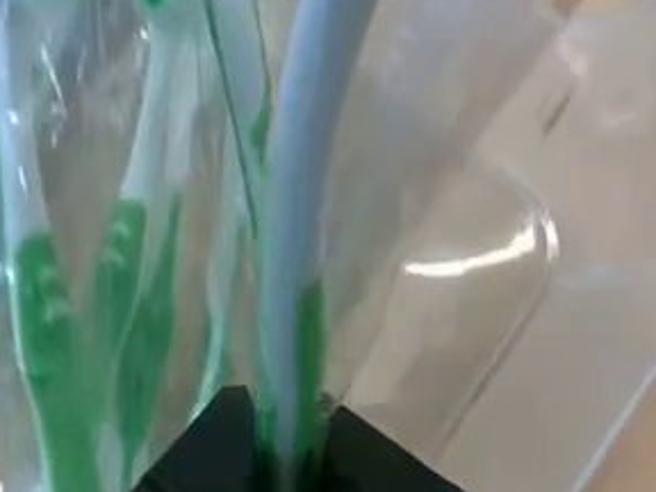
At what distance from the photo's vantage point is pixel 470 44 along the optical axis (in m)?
0.199

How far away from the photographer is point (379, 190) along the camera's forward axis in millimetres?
188

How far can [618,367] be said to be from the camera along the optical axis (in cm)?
18.9

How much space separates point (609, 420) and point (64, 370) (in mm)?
133

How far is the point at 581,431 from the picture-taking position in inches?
7.27

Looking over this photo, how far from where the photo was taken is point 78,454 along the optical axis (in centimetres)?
11.5

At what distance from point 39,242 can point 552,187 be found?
0.433 feet

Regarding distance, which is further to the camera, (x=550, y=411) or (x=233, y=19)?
(x=550, y=411)

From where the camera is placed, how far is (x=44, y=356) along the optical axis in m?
0.110

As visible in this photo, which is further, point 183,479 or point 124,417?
point 124,417

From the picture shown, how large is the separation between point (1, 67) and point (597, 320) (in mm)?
149

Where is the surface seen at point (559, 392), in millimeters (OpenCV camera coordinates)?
(55, 36, 186)

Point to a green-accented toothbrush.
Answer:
(317, 165)

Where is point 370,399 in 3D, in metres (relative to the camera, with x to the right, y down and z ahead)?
(0.010, 0.037, 0.177)

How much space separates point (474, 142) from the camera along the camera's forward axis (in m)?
0.194

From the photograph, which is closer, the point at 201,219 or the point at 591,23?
the point at 201,219

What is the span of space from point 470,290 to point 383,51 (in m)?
0.064

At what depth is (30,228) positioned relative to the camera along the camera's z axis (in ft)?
0.349
